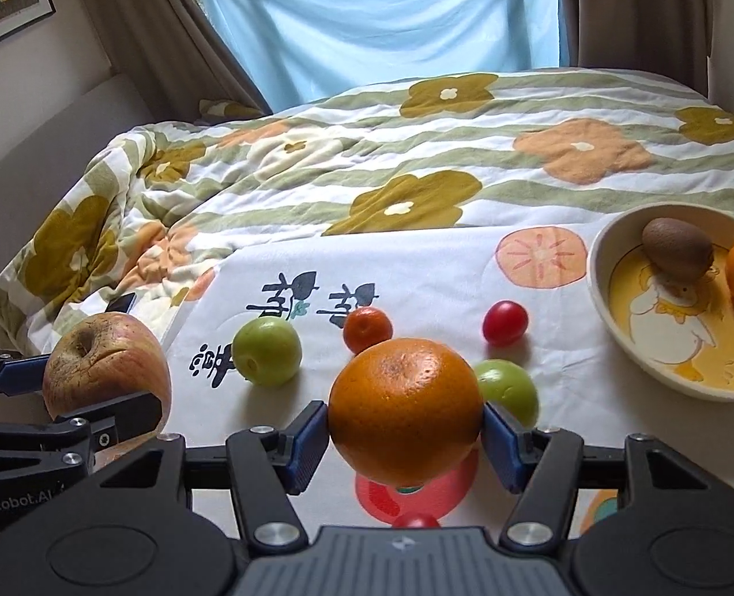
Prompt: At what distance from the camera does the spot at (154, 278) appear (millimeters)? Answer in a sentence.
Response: In this image, the depth of the spot at (154, 278) is roughly 888mm.

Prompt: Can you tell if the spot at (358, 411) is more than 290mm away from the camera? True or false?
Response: False

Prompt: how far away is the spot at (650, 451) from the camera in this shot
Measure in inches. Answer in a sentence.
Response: Along the camera's viewing axis, the spot at (650, 451) is 2.9in out.

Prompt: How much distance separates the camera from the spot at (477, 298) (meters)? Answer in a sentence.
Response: The spot at (477, 298) sits 0.335m from the camera.

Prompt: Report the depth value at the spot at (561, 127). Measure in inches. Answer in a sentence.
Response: The distance from the camera to the spot at (561, 127) is 33.2in.

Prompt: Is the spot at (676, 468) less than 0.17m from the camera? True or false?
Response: True

